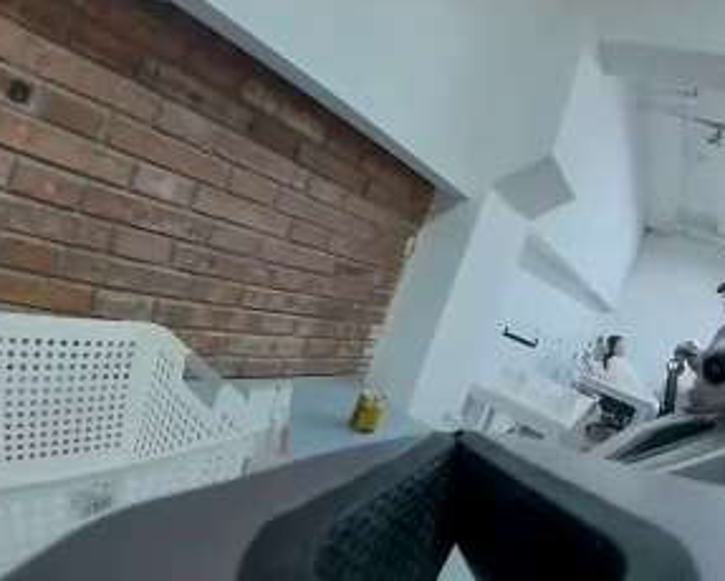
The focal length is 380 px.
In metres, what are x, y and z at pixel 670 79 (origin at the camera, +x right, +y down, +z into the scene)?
(1.054, -0.746, 0.933)

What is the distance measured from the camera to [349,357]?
119.6cm

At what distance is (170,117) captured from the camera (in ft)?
2.039

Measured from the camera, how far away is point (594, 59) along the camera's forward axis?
39.53 inches

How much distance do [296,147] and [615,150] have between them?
2.516 meters

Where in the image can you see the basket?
(26, 407)

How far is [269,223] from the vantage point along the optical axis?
0.844m

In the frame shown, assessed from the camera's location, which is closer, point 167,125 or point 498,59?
point 167,125

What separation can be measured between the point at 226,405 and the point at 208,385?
3.9 centimetres

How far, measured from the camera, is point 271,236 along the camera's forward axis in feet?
2.824

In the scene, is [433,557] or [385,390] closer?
[433,557]

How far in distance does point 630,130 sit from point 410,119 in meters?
2.734

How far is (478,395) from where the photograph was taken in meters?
1.551

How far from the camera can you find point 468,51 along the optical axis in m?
0.870

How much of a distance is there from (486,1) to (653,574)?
1.186 meters

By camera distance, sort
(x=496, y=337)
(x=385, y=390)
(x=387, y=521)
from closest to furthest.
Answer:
(x=387, y=521) < (x=385, y=390) < (x=496, y=337)

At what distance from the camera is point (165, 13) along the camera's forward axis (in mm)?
534

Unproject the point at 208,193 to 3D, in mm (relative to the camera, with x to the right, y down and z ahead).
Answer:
(-302, -181, 726)
